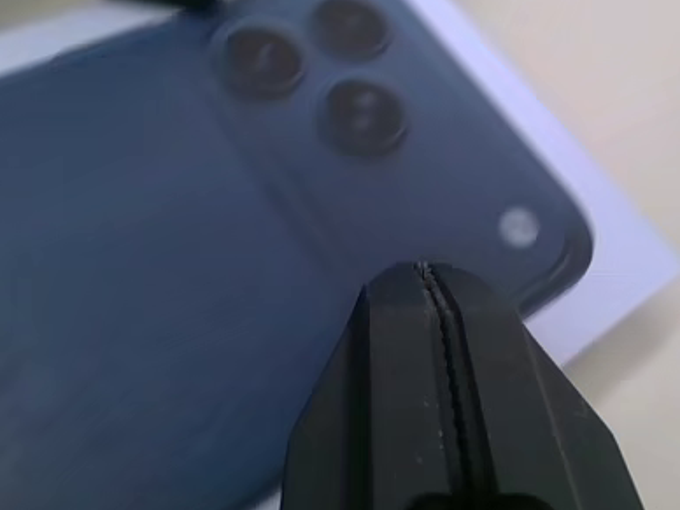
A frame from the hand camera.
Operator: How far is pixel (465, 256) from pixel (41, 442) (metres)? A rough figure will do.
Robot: about 0.07 m
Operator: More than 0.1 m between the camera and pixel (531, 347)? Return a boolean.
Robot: false
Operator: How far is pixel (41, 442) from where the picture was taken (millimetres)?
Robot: about 87 mm
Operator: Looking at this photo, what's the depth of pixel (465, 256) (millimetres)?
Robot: about 112 mm
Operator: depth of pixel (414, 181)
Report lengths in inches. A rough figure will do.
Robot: about 5 in
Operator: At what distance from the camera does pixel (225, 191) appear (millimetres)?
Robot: about 110 mm
